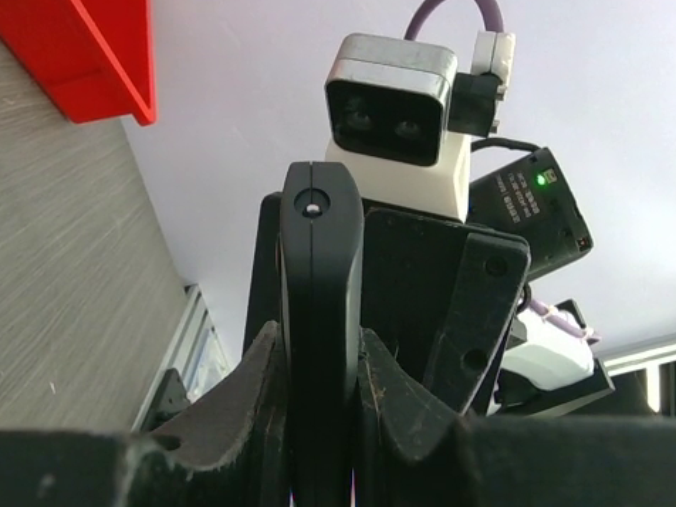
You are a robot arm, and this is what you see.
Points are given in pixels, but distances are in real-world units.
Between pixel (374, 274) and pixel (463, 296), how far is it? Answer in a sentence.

Measured point to point, pixel (463, 296) and pixel (374, 274) are 3.4 cm apart.

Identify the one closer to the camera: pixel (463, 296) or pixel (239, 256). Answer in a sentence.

The nearer to the camera, of pixel (463, 296) and pixel (239, 256), is pixel (463, 296).

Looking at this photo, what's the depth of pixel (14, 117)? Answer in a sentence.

The range from the camera to pixel (14, 117) is 43.4 cm.

